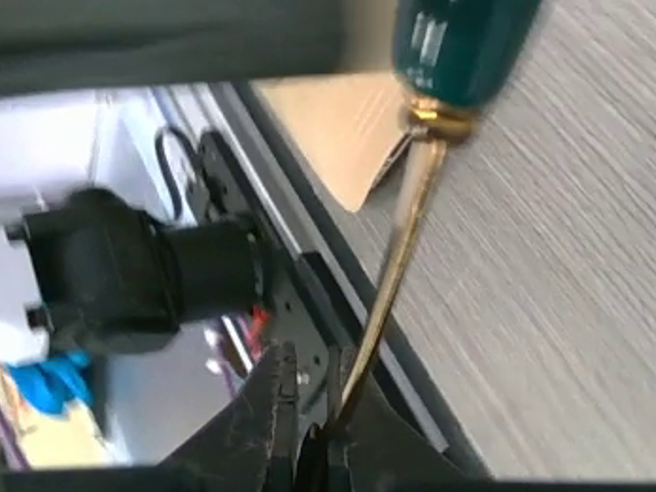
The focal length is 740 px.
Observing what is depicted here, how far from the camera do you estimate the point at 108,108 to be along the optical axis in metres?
0.71

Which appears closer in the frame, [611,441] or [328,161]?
[611,441]

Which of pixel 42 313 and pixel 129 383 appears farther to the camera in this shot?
pixel 129 383

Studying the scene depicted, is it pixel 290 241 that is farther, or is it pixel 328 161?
pixel 290 241

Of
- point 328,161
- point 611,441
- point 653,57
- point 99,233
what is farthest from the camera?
point 99,233

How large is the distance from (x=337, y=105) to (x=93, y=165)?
1.639ft

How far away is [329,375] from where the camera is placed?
0.41 metres

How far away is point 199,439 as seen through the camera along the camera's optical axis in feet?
0.30

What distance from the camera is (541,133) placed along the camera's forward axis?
0.930ft

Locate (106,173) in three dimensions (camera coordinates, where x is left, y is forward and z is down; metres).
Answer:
(0.220, 0.739, -0.072)

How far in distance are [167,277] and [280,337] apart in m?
0.08

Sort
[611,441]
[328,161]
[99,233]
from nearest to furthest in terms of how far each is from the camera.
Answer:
[611,441], [328,161], [99,233]

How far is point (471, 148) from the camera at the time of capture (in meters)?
0.32

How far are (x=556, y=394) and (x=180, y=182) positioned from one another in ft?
1.20

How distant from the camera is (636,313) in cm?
25.9

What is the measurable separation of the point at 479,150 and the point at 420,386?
0.13 meters

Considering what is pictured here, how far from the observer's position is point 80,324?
0.39 metres

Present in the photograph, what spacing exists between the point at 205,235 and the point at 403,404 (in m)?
0.16

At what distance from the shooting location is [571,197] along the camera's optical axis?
27.6cm

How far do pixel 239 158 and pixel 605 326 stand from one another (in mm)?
295

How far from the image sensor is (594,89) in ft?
0.86

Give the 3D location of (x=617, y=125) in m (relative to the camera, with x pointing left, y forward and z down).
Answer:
(-0.100, 0.255, -0.041)

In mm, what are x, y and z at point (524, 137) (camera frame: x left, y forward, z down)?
(-77, 290, -42)
